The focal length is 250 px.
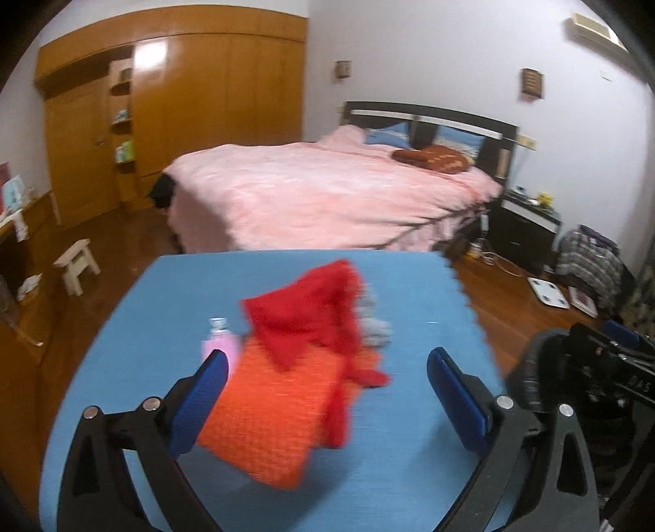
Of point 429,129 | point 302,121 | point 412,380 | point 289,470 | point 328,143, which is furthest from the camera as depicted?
point 302,121

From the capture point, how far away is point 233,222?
1.874 feet

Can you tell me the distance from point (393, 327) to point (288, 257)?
23.2 cm

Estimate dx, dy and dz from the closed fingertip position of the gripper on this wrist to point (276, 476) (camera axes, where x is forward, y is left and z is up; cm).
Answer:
(0.9, 3.8, -11.2)

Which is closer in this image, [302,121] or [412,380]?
[412,380]

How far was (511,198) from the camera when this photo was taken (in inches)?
52.69

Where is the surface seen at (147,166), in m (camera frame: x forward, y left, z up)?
(2.009, 1.953, 1.225)

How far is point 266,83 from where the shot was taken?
2.381 m

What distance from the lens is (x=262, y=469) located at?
0.467 ft

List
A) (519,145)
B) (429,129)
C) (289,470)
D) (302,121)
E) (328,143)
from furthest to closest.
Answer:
(302,121)
(328,143)
(429,129)
(519,145)
(289,470)

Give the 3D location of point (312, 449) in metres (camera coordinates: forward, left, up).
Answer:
(0.187, 0.014, -0.153)

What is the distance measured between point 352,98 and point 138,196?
270.5 centimetres

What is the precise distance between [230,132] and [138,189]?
1.285 m

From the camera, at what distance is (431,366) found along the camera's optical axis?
10.0cm

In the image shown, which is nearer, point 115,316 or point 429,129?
point 115,316

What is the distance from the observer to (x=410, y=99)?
6.135ft

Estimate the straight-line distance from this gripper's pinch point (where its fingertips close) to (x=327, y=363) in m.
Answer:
0.110

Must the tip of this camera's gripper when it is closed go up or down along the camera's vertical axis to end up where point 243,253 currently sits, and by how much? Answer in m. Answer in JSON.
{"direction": "up", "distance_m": 0.083}

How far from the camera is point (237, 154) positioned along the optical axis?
1370 mm

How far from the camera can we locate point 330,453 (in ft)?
0.606

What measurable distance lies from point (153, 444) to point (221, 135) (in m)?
3.184

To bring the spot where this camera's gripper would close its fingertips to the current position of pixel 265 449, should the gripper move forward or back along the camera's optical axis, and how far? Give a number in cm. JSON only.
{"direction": "forward", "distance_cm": 2.5}

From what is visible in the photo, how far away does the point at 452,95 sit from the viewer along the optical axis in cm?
156.4

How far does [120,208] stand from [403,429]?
335.1cm

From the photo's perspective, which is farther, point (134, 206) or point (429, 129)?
point (134, 206)

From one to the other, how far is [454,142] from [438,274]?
1796mm

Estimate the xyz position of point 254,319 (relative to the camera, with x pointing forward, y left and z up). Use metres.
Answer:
(0.221, 0.067, -0.037)
